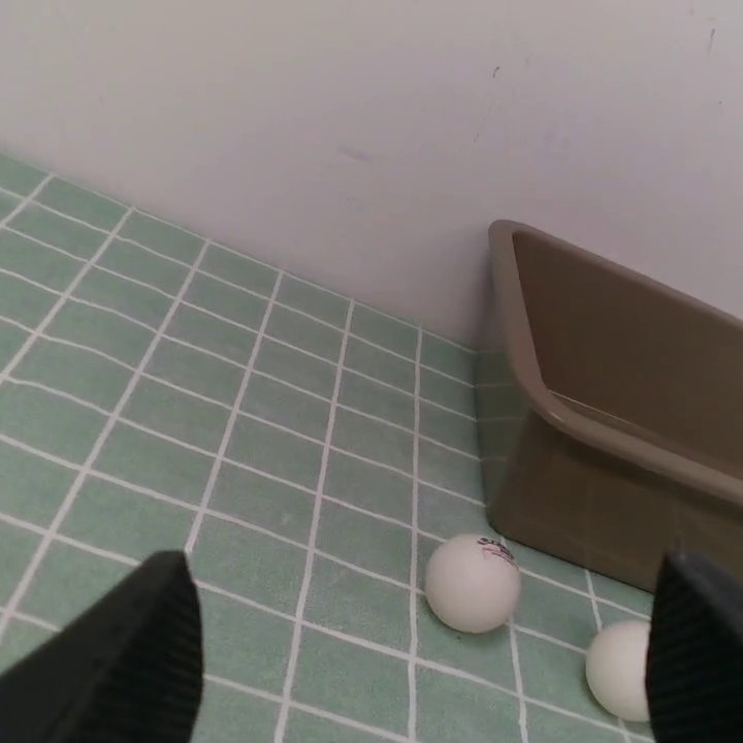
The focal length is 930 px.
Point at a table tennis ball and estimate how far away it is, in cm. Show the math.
Pixel: (471, 581)
Endpoints: (467, 632), (477, 534)
Size in pixels = √((477 − 467)² + (632 − 534)²) = 99 px
True size ≈ 3.9 cm
Distance = focal length × true size / size in pixels = 930 × 3.9 / 99 = 36.6 cm
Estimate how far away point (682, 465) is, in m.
0.401
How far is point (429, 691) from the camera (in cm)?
35.7
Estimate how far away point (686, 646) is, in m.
0.106
